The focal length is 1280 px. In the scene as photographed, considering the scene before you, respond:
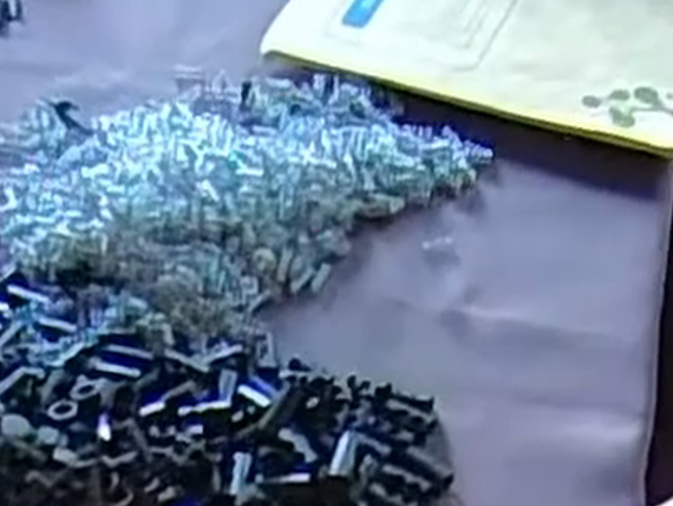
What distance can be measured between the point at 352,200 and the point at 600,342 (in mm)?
120

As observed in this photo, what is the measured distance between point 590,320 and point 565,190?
0.073 metres

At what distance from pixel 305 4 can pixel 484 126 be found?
11.6 centimetres

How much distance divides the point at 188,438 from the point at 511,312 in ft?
0.460

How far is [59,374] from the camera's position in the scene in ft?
1.537

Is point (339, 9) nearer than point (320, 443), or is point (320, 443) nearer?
point (320, 443)

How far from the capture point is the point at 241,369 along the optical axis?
475 millimetres

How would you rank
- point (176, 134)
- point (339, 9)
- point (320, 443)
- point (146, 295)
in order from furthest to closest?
1. point (339, 9)
2. point (176, 134)
3. point (146, 295)
4. point (320, 443)

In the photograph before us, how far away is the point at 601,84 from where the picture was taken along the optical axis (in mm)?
585

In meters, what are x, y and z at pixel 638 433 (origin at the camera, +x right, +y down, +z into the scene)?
(0.110, 0.066, 0.459)

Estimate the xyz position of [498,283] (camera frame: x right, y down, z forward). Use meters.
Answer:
(0.065, 0.013, 0.513)

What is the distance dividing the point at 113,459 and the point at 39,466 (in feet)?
0.074

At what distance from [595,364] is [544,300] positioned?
0.037 meters

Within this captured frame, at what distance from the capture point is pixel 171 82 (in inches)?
23.91

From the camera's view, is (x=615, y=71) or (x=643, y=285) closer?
(x=643, y=285)

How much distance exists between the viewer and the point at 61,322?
49.3 centimetres

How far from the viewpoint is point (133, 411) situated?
0.449 metres

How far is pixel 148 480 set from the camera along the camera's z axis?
419 millimetres

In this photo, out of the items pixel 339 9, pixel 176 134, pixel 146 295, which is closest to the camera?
pixel 146 295

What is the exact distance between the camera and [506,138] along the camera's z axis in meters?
0.569

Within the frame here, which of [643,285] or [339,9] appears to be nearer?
[643,285]

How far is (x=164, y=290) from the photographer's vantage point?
49.7cm

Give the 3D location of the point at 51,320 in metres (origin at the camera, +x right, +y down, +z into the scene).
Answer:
(-0.106, 0.025, 0.495)
